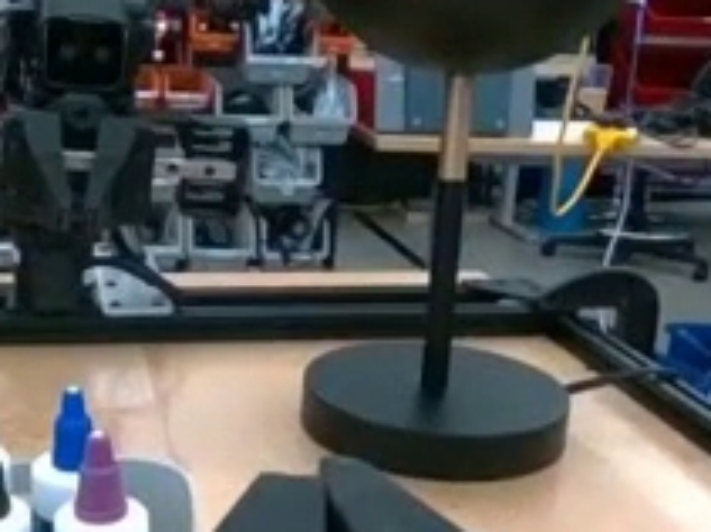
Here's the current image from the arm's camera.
Along the camera's viewing axis, point x=355, y=55 is 247.0 cm out.
Along the camera's viewing axis, point x=584, y=479 is 59.7 cm out.
Along the camera's viewing axis, point x=166, y=516 is 36.6 cm out.
Along the camera's viewing axis, point x=220, y=42 is 230.8 cm out.
Along the camera's viewing axis, point x=156, y=324 is 75.4 cm out.
Along the camera's viewing axis, point x=530, y=153 is 241.8 cm out.
